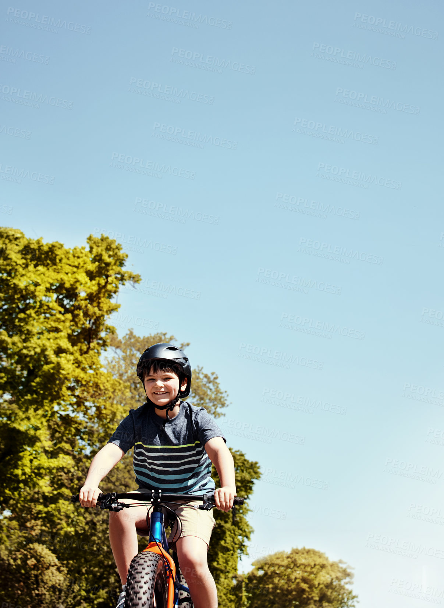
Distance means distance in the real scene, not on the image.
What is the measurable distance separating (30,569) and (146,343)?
38.9 feet

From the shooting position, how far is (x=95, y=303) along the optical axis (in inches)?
766

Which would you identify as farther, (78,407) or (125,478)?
(125,478)

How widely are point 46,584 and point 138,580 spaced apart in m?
22.3

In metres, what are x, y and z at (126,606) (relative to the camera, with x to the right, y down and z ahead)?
(-0.54, 1.70, 2.88)

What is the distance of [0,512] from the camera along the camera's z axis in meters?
16.8

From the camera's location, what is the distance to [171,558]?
3498mm

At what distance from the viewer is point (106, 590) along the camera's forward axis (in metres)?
23.2

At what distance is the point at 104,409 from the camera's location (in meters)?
18.8

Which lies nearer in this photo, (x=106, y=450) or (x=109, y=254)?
(x=106, y=450)

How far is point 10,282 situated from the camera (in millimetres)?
17047

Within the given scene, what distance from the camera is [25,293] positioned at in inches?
673

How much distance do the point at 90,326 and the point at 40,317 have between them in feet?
8.43

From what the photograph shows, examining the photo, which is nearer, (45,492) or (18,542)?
(45,492)

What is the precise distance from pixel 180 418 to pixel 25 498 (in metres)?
14.4

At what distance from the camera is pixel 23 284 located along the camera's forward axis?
55.8 feet

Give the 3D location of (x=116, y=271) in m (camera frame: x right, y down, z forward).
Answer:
(-4.22, -1.29, 20.50)

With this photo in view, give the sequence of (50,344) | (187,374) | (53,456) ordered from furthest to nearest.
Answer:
(53,456), (50,344), (187,374)

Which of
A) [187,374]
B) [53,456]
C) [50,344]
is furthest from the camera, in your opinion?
[53,456]

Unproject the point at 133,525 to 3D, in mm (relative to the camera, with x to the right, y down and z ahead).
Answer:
(-626, 1575, 3623)

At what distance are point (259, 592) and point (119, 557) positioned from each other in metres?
37.6

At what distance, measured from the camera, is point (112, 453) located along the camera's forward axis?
12.7 ft

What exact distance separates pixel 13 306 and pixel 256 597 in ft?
96.6
